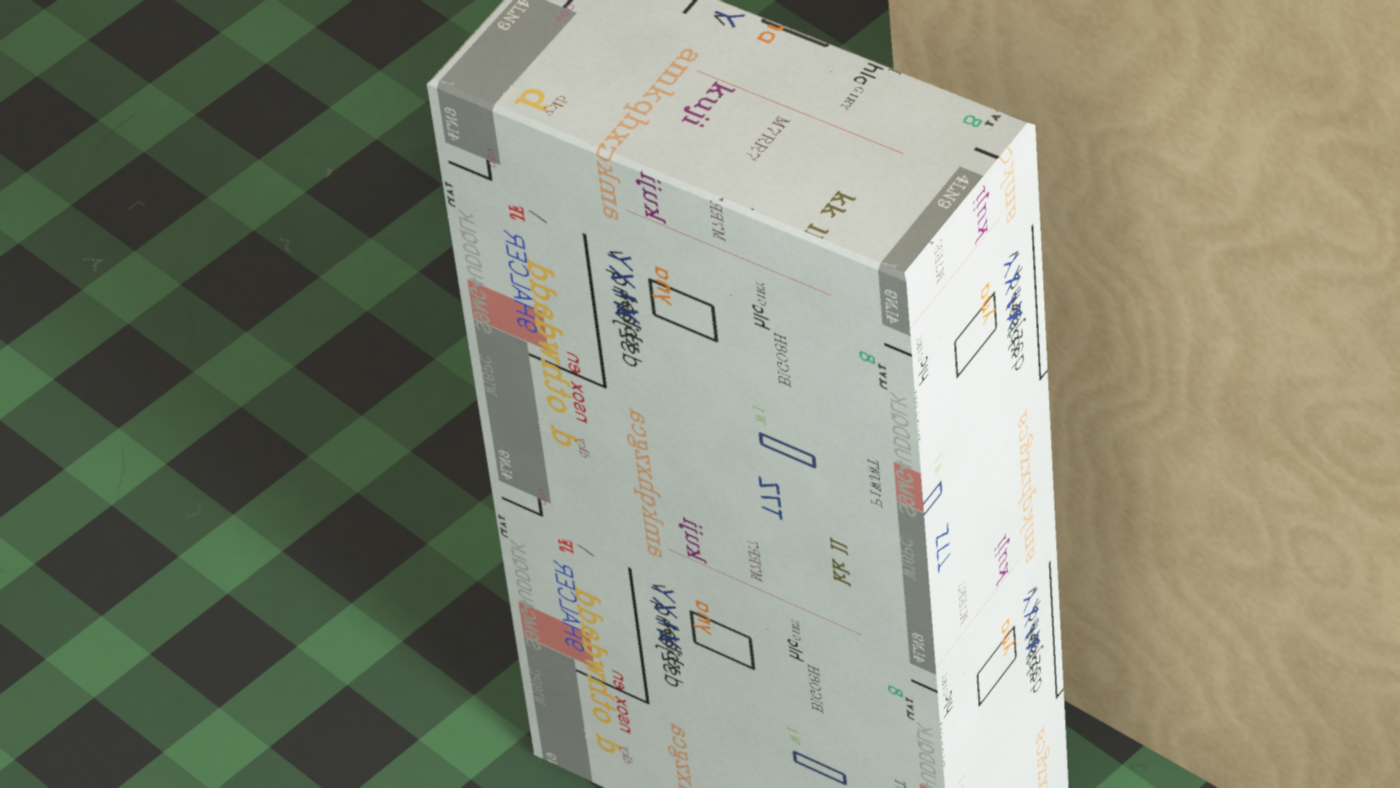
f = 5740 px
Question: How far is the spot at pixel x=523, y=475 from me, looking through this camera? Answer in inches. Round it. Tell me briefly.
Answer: Somewhere near 37 inches.

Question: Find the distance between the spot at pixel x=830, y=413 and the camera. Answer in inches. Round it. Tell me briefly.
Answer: Roughly 34 inches from the viewpoint.

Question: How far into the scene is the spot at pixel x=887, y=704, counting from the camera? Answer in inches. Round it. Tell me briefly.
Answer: Somewhere near 36 inches.

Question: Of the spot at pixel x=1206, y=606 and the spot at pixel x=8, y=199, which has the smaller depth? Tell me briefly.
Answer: The spot at pixel x=1206, y=606 is the nearer one.

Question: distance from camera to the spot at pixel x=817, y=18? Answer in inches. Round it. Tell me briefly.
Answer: Approximately 44 inches.

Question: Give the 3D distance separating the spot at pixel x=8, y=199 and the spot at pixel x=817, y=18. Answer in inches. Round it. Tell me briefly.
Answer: About 6 inches, straight-line.

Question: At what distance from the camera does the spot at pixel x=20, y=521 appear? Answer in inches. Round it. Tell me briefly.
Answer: About 41 inches from the camera.

